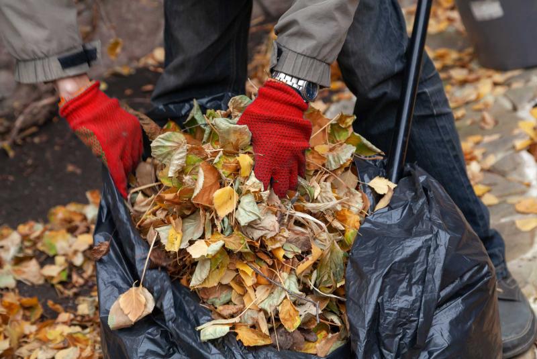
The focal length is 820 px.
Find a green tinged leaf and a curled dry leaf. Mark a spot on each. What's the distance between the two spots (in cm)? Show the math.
Green tinged leaf: at (330, 268), depth ≈ 124.9 cm
Curled dry leaf: at (123, 317), depth ≈ 123.9 cm
Gap in the image plane ≈ 32.1 cm
Depth gap = 124.9 − 123.9 = 1.0 cm
Total distance = √(gap in the image plane² + depth gap²) = √(32.1² + 1.0²) = 32.1 cm
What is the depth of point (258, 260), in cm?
128.5
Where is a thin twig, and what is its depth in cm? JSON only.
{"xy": [287, 290], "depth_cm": 124.4}
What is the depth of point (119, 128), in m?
1.39
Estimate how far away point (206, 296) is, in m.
1.29
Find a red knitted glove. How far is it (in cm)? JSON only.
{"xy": [278, 135], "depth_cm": 125.4}
